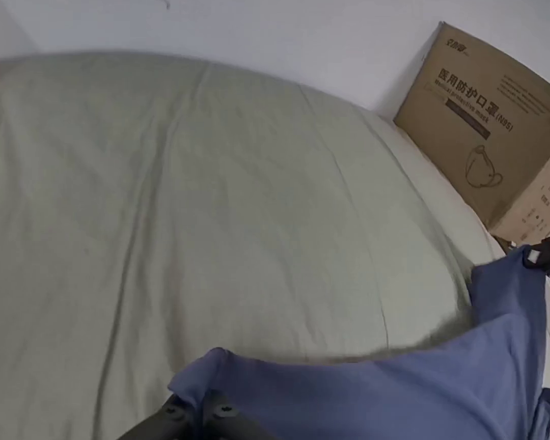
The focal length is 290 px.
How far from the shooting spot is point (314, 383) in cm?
19.6

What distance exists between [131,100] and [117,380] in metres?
0.444

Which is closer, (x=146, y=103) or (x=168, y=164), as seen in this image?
(x=168, y=164)

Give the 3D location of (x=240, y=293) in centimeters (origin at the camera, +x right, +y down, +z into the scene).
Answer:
(-2.8, 6.1, 23.4)

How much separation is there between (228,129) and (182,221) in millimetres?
235

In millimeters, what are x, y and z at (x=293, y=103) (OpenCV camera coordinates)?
(56, -288, 696)

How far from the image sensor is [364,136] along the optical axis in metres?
0.725

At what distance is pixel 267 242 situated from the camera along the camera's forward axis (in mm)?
292

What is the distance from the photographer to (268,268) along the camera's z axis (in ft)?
0.878

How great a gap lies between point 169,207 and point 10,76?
1.920ft

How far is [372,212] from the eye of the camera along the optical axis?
1.429 ft

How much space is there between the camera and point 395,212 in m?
0.478

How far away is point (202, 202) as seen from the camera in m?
0.297

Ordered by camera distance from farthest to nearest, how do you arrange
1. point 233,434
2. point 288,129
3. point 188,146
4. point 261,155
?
point 288,129 > point 261,155 > point 188,146 > point 233,434

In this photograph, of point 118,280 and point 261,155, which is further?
point 261,155

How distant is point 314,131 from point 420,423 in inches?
20.61

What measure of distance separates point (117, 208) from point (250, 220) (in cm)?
13.6

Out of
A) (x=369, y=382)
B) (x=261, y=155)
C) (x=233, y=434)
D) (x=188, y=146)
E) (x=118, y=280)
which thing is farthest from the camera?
(x=261, y=155)

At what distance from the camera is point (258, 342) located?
0.683 ft

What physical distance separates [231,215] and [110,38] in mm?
748

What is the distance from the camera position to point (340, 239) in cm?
34.9

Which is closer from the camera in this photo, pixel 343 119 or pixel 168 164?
pixel 168 164

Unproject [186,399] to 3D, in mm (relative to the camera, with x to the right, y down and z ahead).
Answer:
(-29, 64, 86)
